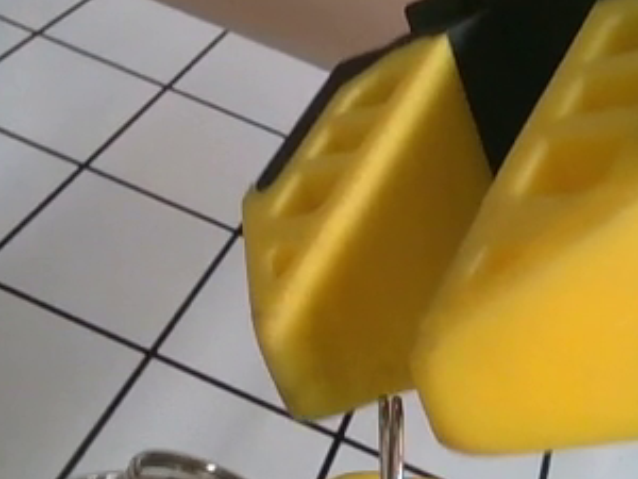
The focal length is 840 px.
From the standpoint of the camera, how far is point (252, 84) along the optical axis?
599 millimetres

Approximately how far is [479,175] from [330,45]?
58.4 centimetres

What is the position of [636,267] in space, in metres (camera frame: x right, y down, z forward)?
(0.032, 0.003, 0.082)

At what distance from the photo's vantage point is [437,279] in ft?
0.41

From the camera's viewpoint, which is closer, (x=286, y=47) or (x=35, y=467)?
(x=35, y=467)

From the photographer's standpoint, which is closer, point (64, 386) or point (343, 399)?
point (343, 399)

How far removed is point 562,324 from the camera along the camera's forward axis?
8.4 cm

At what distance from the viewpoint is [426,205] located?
12.6 centimetres

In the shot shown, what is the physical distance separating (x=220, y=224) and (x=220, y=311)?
6.6 cm

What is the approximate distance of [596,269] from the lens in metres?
0.08

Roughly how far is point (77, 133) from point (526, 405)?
0.47 meters

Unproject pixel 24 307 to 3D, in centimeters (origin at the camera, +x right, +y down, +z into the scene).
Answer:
(-14.3, 3.3, 42.2)

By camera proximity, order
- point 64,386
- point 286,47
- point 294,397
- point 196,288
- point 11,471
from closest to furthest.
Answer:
point 294,397, point 11,471, point 64,386, point 196,288, point 286,47

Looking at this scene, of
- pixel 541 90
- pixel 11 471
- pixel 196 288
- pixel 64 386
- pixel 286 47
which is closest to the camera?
pixel 541 90

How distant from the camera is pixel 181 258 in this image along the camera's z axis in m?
0.47

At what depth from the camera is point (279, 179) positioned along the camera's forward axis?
12.9cm

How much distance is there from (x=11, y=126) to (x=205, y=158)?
116 mm

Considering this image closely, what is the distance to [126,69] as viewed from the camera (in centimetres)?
58.0

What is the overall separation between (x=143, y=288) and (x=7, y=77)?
0.20m

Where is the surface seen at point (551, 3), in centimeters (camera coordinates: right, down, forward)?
(4.0, -4.0, 14.1)

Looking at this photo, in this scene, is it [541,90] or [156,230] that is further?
[156,230]

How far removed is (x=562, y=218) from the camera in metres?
0.09

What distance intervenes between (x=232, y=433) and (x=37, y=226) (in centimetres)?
16.2
